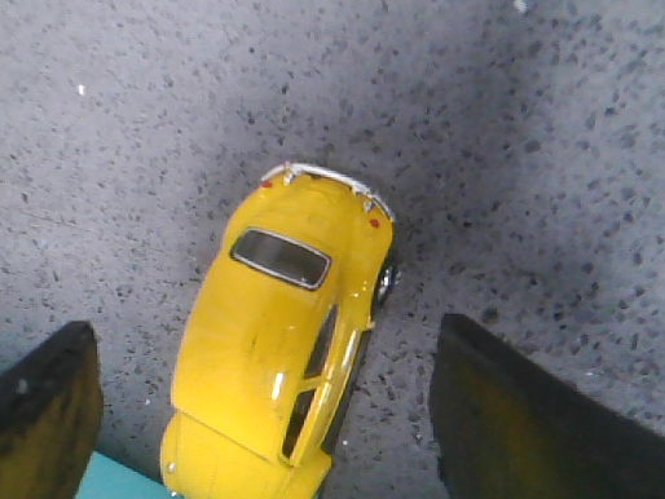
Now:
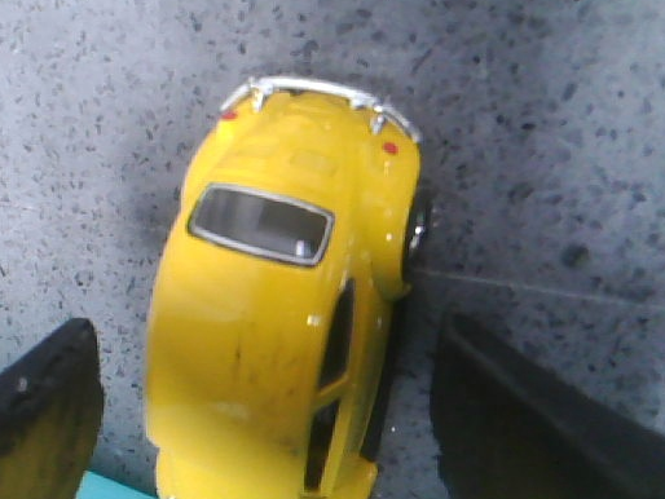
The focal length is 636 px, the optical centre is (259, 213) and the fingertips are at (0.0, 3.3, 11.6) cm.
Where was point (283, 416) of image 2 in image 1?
[277, 389]
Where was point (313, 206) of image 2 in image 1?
[318, 251]
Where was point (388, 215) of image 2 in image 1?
[367, 267]
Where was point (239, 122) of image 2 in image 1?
[273, 189]
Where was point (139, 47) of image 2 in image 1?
[205, 127]
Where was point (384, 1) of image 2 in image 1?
[383, 128]
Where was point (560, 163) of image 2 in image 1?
[486, 252]
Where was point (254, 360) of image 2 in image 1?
[264, 348]
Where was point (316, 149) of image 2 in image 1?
[325, 215]
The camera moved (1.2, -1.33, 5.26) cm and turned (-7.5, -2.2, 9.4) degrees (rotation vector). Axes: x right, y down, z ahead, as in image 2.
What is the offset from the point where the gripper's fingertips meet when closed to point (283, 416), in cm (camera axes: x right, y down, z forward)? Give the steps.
In image 1: (277, 389)
Lens distortion: small
Corrected for the turn = (277, 389) rotated by (7.5, 2.2, -9.4) degrees = (322, 296)
Shift in y = 296 − 416 = -120 px
Pixels from centre = 296 − 213 = 83 px
Depth = (focal length × move down − pixels from centre × move ahead) / shift = (636 × (-1.33) − 83 × 5.26) / (-120) = (-845.88 − 436.58) / (-120) = -1282.46 / (-120) = 10.7 cm
Right of the camera = (x − centre x) × depth / focal length = (283 − 259) × 10.7 / 636 = 0.4 cm
Down from the camera = (y − centre y) × depth / focal length = (416 − 213) × 10.7 / 636 = 3.4 cm
Offset = (right, down, depth) − fingertips = (0.4, 3.4, 10.7) − (0.0, 3.3, 11.6) = (0.4, 0.1, -0.9) cm
Would the fingertips close on that exact spot? yes
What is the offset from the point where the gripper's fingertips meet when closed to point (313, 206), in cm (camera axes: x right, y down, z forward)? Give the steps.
In image 1: (318, 251)
Lens distortion: small
Corrected for the turn = (318, 251) rotated by (7.5, 2.2, -9.4) degrees = (341, 156)
Shift in y = 156 − 206 = -50 px
Pixels from centre = 156 − 213 = -57 px
Depth = (focal length × move down − pixels from centre × move ahead) / shift = (636 × (-1.33) − (-57) × 5.26) / (-50) = (-845.88 − (-299.82)) / (-50) = -546.06 / (-50) = 10.9 cm
Right of the camera = (x − centre x) × depth / focal length = (313 − 259) × 10.9 / 636 = 0.9 cm
Down from the camera = (y − centre y) × depth / focal length = (206 − 213) × 10.9 / 636 = -0.1 cm
Offset = (right, down, depth) − fingertips = (0.9, -0.1, 10.9) − (0.0, 3.3, 11.6) = (0.9, -3.4, -0.7) cm
Would the fingertips close on that exact spot? no
